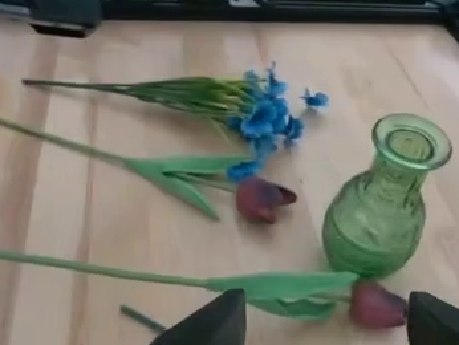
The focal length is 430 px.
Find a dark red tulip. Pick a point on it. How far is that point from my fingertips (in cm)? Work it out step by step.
Where the fingertips would meet: at (331, 305), depth ≈ 10.9 cm
Dark red tulip: at (374, 305), depth ≈ 30.7 cm
Ahead = object depth − fingertip depth = 30.7 − 10.9 = 19.8 cm
Right of the fingertips ≈ 5.0 cm
Down from the fingertips ≈ 3.4 cm
Total distance = √(ahead² + right² + down²) = √(19.8² + 5.0² + 3.4²) = 20.7 cm
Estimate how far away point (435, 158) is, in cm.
25.7
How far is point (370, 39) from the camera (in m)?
0.601
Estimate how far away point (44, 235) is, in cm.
34.3
